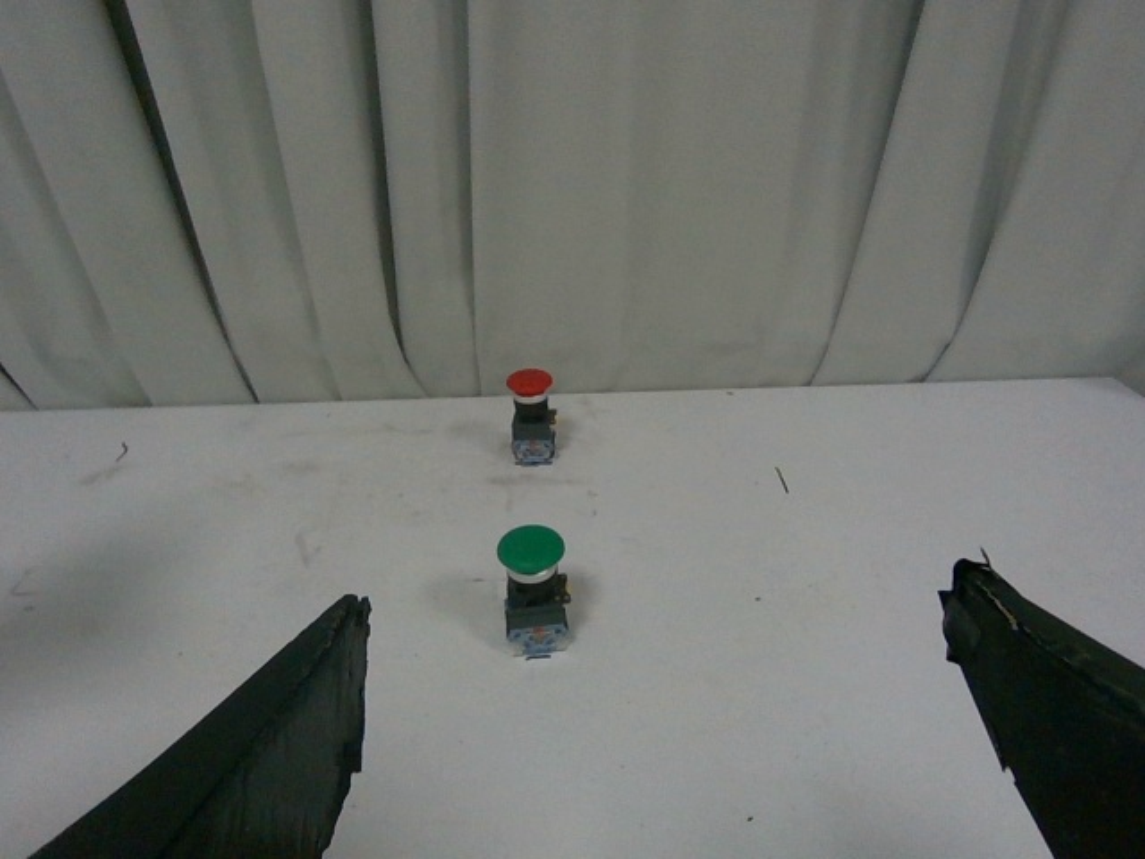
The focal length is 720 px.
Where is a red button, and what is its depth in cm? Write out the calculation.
Pixel: (526, 383)
Edges: (507, 382), (551, 382)
Size in the image = 551 - 507 = 44 px
Actual size ≈ 3.6 cm
Distance from the camera = focal length * actual size / size in the image = 720 * 3.6 / 44 = 58.9 cm
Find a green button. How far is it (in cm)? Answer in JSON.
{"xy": [530, 550], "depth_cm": 39.2}
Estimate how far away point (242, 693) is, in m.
0.077
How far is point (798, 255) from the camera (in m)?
0.624
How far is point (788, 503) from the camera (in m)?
0.550
